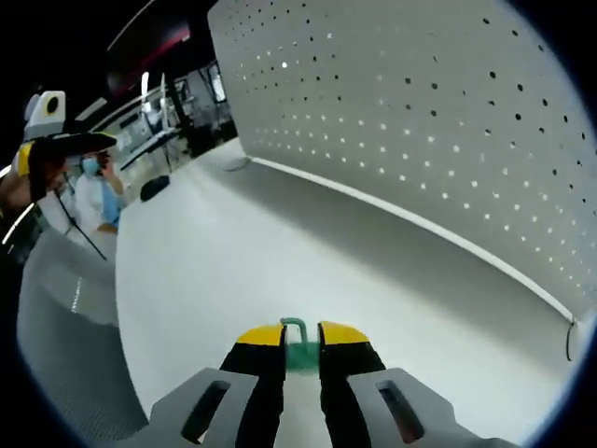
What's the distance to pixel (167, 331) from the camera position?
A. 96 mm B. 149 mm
B

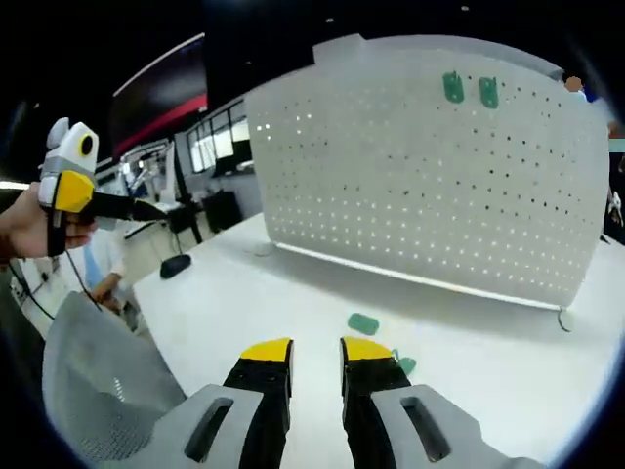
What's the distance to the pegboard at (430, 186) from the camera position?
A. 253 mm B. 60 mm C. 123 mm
A

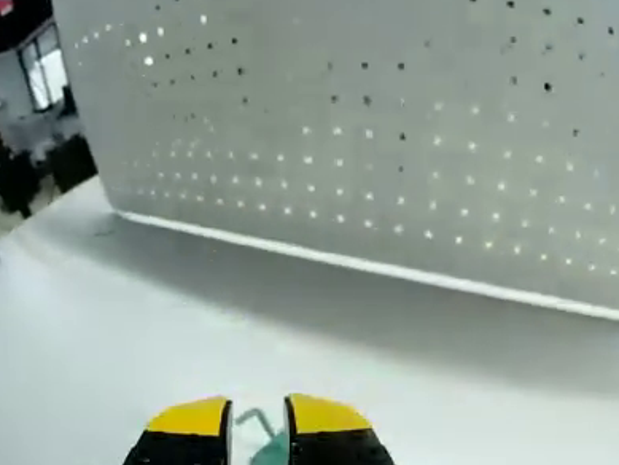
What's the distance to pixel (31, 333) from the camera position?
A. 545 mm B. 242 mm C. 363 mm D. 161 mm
B

